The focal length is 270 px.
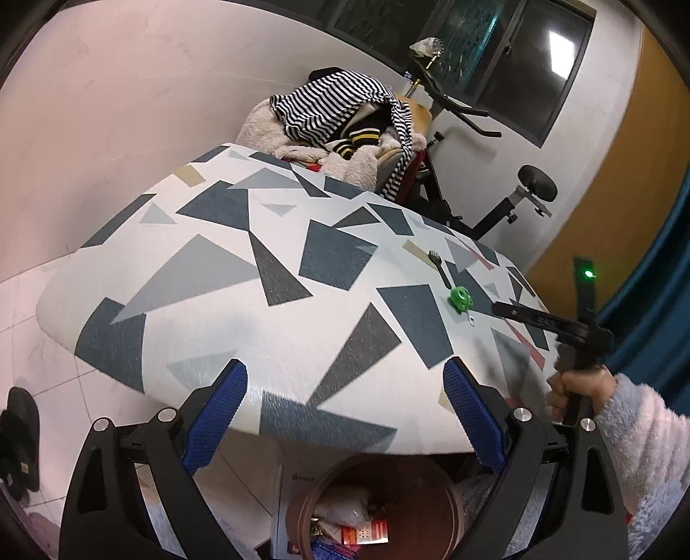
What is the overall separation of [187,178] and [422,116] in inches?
39.14

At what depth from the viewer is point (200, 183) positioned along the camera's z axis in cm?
37.8

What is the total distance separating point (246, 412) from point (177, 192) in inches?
13.44

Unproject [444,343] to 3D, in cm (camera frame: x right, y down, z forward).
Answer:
(13.0, 7.4, 31.8)

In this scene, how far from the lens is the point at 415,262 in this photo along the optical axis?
1.473ft

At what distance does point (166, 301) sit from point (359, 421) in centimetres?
20.6

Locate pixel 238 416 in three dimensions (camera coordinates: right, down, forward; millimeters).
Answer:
(-80, 100, 174)

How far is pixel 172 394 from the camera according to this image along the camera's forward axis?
0.530 feet

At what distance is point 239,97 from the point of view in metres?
0.797

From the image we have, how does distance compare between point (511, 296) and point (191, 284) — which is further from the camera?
point (511, 296)

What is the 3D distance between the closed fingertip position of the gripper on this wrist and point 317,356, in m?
0.114

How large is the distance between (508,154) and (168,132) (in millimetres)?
1588

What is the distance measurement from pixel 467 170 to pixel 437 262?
1.123m

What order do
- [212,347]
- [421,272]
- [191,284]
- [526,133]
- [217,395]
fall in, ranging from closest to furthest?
1. [217,395]
2. [212,347]
3. [191,284]
4. [421,272]
5. [526,133]

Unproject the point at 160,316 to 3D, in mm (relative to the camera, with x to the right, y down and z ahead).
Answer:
(-164, 27, 197)

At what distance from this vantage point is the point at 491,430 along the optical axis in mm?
67

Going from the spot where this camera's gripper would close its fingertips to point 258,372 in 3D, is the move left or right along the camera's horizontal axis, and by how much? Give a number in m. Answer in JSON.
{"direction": "left", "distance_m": 0.069}

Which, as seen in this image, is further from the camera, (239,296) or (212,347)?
(239,296)

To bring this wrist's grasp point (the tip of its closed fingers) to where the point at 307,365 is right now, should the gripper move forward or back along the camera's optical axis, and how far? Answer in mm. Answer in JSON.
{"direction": "forward", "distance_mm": 96}

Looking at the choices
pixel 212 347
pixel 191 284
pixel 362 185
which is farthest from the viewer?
pixel 362 185

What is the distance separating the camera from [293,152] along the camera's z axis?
803 millimetres

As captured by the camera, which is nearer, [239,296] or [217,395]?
[217,395]

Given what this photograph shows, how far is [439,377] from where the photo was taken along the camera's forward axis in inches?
10.69

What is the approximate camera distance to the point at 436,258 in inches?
19.20

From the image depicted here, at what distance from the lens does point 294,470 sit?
52.1 centimetres

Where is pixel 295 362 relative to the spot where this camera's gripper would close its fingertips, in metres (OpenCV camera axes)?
(-0.041, 0.033, 0.094)

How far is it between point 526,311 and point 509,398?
0.123 m
